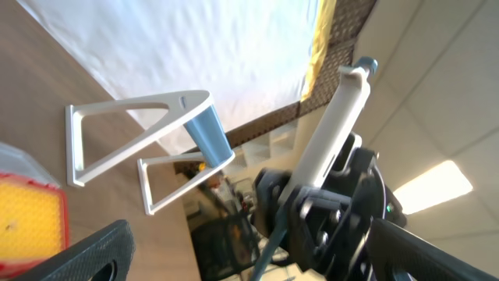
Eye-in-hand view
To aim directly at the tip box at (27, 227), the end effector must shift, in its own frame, down.
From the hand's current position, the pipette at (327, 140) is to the right.
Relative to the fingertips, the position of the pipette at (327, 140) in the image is higher.
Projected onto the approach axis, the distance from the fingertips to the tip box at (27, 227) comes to 11 cm.
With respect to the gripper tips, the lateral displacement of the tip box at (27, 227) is 23 cm to the left.
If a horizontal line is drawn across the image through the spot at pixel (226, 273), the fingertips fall above it.
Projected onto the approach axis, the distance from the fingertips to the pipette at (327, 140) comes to 12 cm.
